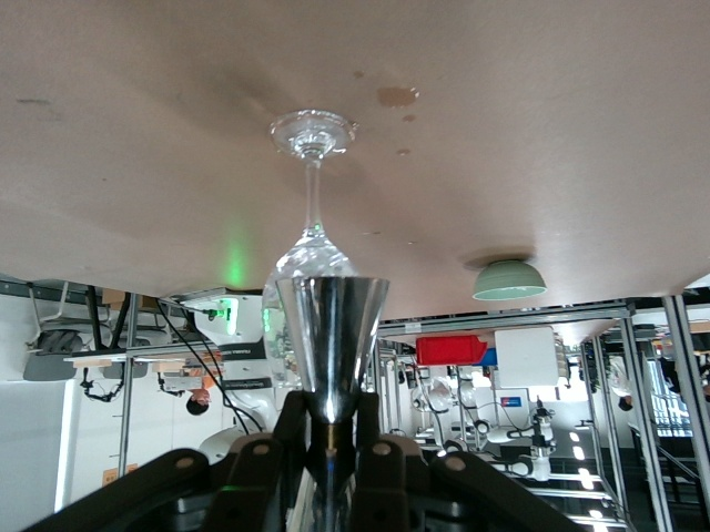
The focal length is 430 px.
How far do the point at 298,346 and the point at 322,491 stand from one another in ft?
0.154

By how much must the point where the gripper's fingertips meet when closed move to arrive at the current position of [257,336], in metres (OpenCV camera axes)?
(-0.208, 0.081, 0.771)

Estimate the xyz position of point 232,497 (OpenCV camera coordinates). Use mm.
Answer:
(-27, 49, 92)

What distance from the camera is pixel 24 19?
0.226 m

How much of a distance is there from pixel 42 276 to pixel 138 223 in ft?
1.163

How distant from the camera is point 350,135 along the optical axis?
35.0 centimetres

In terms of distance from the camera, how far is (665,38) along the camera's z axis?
260 mm

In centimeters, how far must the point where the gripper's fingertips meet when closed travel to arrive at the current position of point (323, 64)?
21.9

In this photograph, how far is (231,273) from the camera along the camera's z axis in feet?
2.558

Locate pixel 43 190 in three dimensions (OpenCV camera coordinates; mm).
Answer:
(-308, -79, 417)

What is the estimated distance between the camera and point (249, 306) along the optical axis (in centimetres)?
93.3

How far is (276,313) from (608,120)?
0.306m

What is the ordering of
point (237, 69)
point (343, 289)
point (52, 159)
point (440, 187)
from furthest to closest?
point (440, 187) → point (52, 159) → point (237, 69) → point (343, 289)

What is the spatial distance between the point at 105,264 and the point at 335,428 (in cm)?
67.6

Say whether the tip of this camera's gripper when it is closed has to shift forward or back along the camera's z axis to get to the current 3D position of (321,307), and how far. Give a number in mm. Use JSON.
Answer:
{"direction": "back", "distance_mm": 30}

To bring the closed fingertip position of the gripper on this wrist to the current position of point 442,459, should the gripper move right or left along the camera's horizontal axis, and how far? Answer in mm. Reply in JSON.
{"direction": "right", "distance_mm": 32}

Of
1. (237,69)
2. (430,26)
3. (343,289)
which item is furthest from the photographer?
(237,69)

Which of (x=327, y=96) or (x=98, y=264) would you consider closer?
(x=327, y=96)

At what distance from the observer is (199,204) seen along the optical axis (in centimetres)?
47.3

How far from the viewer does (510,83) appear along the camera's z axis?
11.60 inches

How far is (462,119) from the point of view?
1.097 feet

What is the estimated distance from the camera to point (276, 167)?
401 millimetres

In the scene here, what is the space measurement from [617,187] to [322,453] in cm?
48.2

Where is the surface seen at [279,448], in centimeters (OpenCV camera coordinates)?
(-2.2, 4.9, 11.9)

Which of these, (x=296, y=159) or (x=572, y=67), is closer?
(x=572, y=67)

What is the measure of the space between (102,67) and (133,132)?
0.241 ft

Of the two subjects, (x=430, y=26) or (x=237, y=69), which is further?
(x=237, y=69)
